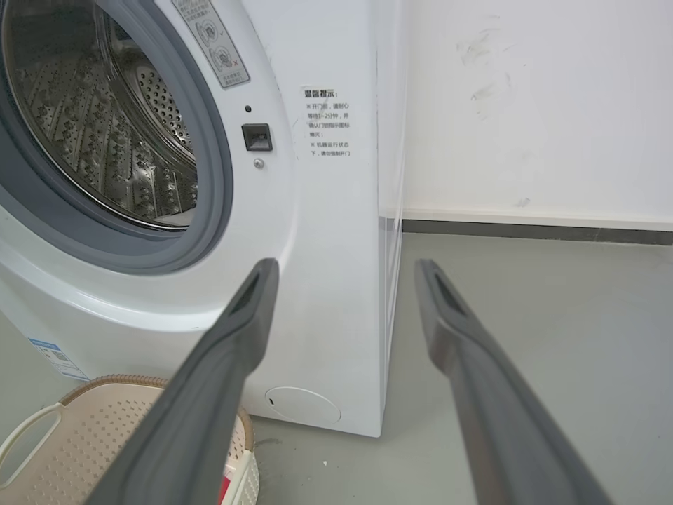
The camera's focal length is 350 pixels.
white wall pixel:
[560, 105]
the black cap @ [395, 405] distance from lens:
not found
